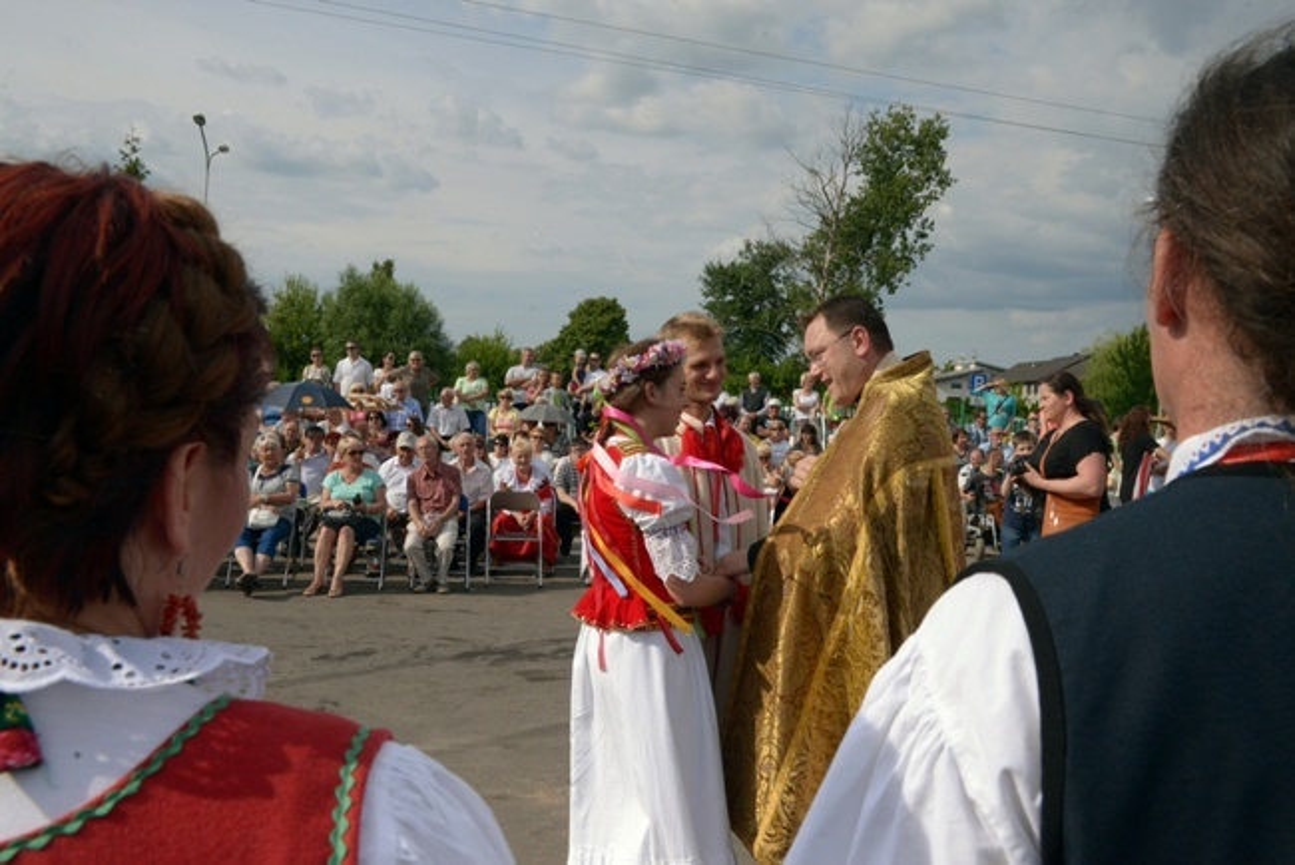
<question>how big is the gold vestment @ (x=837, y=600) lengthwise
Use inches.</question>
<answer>It's about 49.5 in long.</answer>
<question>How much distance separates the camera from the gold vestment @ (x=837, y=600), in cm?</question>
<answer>That's 473.1 cm.</answer>
